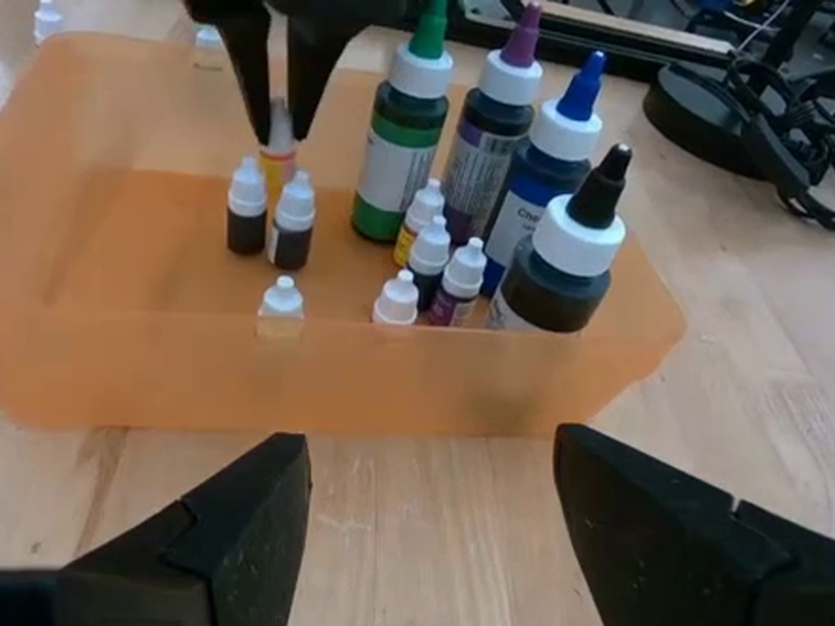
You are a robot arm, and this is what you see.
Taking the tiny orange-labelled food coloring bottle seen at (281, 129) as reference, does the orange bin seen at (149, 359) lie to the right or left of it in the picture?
left
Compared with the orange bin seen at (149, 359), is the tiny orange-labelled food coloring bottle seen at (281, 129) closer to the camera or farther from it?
farther
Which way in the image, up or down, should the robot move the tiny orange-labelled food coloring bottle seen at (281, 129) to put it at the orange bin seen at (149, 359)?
down
